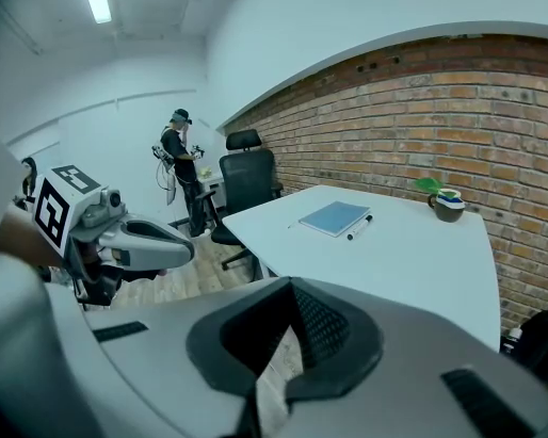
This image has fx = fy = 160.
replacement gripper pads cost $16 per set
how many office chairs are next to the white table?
one chair
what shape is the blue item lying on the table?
flat rectangle
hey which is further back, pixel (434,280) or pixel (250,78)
pixel (250,78)
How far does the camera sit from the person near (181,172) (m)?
1.69 m
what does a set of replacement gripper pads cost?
$16
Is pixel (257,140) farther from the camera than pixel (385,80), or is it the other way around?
pixel (257,140)
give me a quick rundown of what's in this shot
A wrist-view of a room with a white table holding a blue notebook, a marker and a small pot with a green leaf, plus a black office chair, a brick wall and a person in dark clothes standing in the back.
